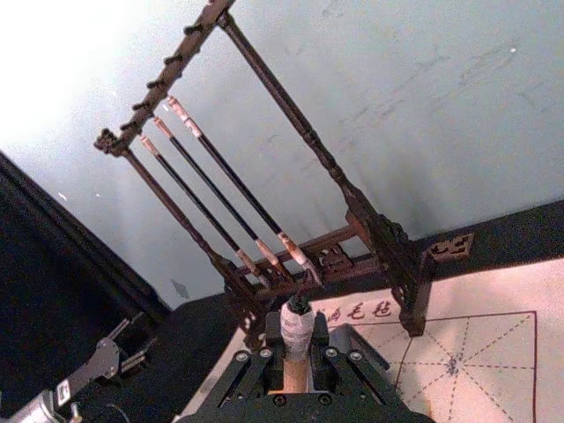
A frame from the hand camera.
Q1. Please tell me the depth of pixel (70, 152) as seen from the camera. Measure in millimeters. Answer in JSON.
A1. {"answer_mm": 793}

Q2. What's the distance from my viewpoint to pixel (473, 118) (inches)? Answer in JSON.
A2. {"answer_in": 13.5}

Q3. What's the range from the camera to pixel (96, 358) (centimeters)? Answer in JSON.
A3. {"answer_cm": 48.4}

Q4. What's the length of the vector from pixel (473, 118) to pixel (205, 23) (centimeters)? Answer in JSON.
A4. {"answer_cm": 26.9}

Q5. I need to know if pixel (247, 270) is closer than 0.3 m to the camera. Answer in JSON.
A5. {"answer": false}

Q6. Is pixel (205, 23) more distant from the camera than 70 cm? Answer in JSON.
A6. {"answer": false}

